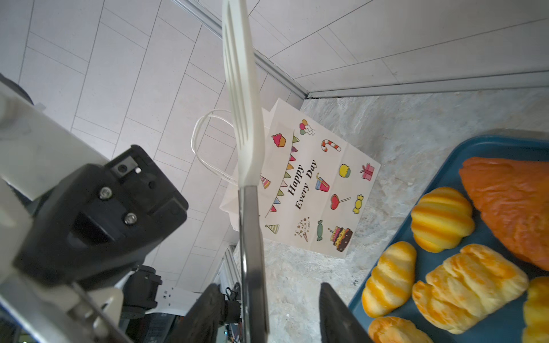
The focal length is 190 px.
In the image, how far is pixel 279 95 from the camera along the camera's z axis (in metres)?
0.816

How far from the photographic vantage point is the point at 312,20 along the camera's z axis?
41.5 cm

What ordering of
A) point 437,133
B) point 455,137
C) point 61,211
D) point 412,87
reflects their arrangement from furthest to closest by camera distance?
point 412,87 → point 437,133 → point 455,137 → point 61,211

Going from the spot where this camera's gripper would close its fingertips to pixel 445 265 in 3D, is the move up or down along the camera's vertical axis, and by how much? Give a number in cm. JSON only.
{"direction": "down", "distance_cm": 4.8}

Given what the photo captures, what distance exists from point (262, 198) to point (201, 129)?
540 millimetres

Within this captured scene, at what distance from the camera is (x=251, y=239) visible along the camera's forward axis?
0.084 meters

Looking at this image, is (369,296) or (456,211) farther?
(369,296)

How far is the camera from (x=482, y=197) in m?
0.244

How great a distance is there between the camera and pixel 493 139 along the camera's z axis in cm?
27.9

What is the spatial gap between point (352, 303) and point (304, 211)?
0.195 metres

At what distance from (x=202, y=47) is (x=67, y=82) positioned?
414 millimetres

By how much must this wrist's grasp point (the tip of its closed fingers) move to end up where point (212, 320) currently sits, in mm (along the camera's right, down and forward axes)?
(-20, 1, -16)

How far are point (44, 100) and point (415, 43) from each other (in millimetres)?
957

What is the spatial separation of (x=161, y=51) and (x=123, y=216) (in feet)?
2.290

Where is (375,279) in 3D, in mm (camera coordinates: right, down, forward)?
(186, 148, 323)

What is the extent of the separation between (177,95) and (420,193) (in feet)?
2.445

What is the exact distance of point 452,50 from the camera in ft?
1.059

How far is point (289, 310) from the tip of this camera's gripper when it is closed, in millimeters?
493

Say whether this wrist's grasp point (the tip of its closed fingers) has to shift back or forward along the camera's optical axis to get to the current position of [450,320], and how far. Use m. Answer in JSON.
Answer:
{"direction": "forward", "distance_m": 0.138}

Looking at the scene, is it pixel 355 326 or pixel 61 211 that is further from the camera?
pixel 61 211

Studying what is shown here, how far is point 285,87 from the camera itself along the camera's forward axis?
813 millimetres

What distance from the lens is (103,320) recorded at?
77 mm

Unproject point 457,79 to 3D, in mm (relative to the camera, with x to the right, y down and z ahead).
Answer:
(356, -182, 355)

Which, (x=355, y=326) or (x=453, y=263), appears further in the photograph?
(x=453, y=263)

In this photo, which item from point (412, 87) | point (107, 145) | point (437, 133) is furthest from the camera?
point (107, 145)

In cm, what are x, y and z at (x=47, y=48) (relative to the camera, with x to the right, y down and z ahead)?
(-61.1, -36.5, 54.4)

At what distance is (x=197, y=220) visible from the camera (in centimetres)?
86.1
